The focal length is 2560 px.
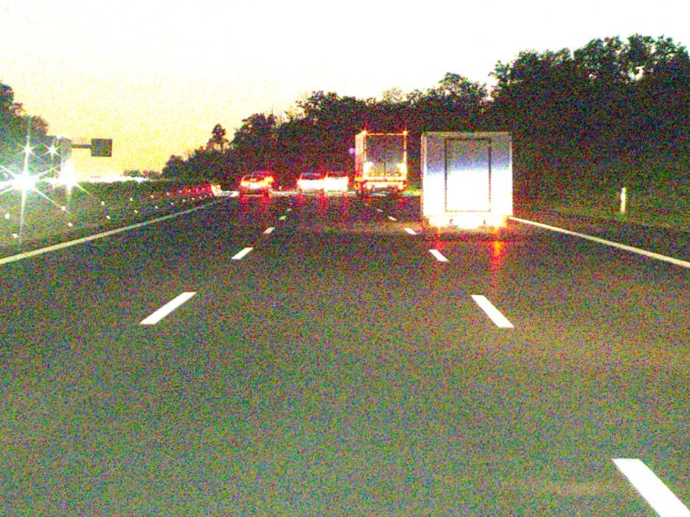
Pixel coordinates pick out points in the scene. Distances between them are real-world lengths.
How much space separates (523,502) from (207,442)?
287cm

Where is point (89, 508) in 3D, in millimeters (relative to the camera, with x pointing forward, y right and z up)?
(11330, -1122, -1095)

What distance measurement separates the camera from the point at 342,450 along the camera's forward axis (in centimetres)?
1386

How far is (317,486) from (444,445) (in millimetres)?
1758

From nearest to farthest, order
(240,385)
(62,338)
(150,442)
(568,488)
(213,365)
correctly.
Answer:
(568,488)
(150,442)
(240,385)
(213,365)
(62,338)

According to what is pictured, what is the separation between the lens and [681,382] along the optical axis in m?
18.5

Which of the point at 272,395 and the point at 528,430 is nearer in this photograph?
the point at 528,430

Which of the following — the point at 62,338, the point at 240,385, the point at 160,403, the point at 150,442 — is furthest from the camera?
the point at 62,338

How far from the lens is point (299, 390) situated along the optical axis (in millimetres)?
17431

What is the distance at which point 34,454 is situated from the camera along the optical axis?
44.4ft

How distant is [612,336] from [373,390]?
617 cm

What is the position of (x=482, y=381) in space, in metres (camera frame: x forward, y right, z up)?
(18.38, 0.98, -0.88)

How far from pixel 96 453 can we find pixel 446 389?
4.29 metres

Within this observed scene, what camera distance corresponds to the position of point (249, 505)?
1156cm

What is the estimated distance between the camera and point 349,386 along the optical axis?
1791cm

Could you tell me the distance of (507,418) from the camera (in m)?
15.5

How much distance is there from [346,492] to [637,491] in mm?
1390

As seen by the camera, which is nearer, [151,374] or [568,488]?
[568,488]

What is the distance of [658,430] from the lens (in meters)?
15.1

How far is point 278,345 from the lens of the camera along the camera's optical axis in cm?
2186

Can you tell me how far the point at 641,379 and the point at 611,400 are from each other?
6.15 feet

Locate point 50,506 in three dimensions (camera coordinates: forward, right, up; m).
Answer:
(11.48, -1.32, -1.10)

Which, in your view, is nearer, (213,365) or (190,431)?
(190,431)
